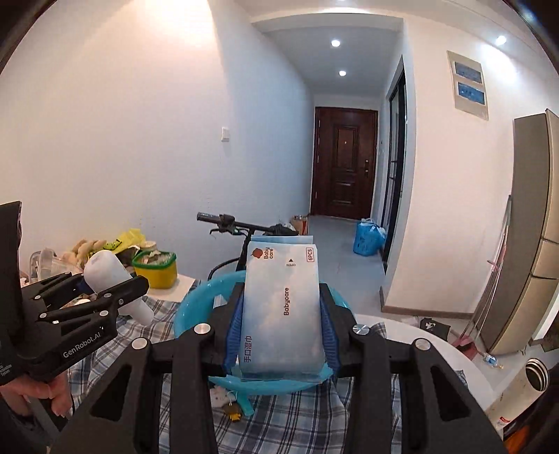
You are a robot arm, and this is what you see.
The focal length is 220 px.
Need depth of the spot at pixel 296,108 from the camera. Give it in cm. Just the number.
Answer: 256.8
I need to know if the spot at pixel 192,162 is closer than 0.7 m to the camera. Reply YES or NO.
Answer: NO
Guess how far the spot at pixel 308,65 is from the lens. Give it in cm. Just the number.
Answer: 222.2
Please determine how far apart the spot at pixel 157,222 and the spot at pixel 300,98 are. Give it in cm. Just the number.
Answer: 279.3
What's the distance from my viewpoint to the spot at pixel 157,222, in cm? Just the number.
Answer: 92.7
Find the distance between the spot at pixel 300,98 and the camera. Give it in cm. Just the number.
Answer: 271.6
